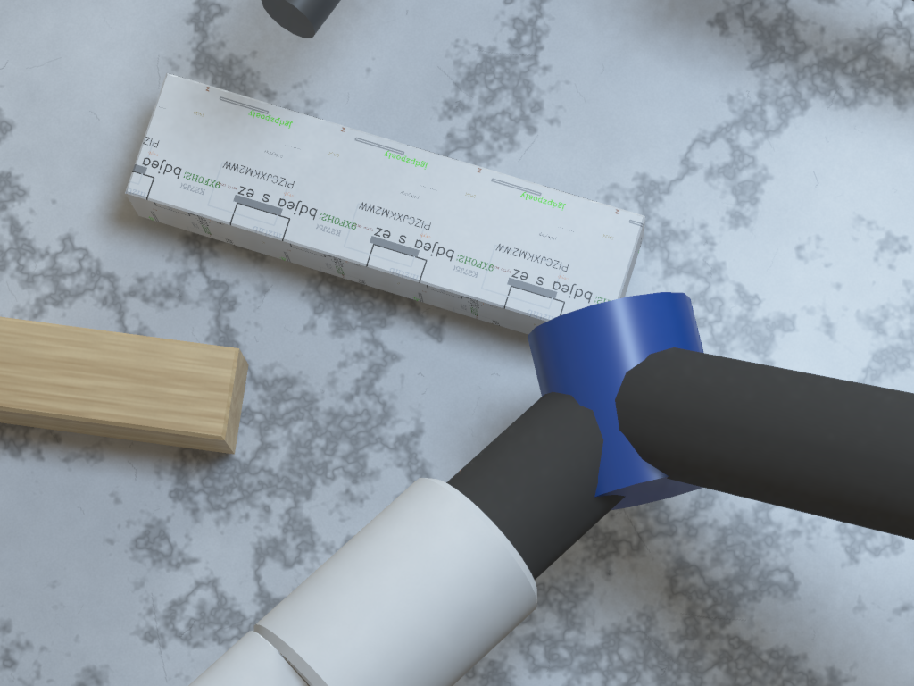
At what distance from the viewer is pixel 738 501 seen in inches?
43.41

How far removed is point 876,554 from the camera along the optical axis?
43.20 inches

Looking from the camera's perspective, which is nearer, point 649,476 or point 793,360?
point 649,476

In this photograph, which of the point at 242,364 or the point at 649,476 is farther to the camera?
the point at 242,364

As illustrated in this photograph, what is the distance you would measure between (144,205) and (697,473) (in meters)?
0.255

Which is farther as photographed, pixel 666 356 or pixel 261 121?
pixel 261 121

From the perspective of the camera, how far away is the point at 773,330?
1.114 meters

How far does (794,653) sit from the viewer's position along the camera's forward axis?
42.97 inches

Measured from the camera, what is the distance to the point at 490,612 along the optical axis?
3.202ft

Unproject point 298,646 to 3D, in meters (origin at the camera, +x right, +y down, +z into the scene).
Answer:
(-0.051, 0.097, 0.959)

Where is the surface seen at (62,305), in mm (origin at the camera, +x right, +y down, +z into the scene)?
(-148, -14, 1126)

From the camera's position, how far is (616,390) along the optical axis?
0.995 m

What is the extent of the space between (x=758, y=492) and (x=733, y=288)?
7.21 inches

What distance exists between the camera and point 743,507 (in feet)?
3.616

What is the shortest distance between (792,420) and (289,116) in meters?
0.260

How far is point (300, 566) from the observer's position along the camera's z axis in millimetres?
1104

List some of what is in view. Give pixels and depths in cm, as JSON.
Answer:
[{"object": "box", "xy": [378, 210], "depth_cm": 108.9}]

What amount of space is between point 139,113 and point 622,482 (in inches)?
10.44
